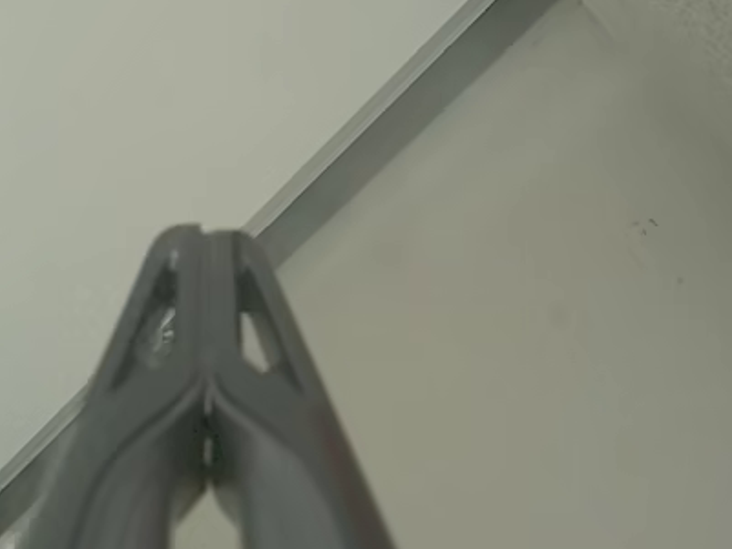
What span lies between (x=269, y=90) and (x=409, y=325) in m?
0.225

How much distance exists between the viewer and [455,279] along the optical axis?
28.84 inches

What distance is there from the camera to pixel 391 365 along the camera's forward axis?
738 mm

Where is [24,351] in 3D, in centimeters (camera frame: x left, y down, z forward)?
(33.4, 8.0, 85.7)

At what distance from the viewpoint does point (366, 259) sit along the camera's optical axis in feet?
2.686

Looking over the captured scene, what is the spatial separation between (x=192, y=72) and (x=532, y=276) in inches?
12.08

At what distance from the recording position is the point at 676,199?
63.3cm

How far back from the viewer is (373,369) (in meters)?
0.747

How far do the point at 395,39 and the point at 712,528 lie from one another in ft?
1.390

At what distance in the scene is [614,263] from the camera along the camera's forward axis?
2.109 ft

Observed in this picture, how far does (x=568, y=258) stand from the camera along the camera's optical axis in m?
0.669

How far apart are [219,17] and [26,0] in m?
0.154

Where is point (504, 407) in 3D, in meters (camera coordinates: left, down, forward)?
(-0.091, 0.089, 0.649)

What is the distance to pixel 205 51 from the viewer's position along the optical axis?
711 millimetres

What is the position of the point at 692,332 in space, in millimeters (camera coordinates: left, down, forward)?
(-189, 32, 584)

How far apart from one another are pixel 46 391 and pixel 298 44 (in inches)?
17.65

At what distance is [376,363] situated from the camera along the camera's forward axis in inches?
29.38

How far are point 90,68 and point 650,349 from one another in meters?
0.451
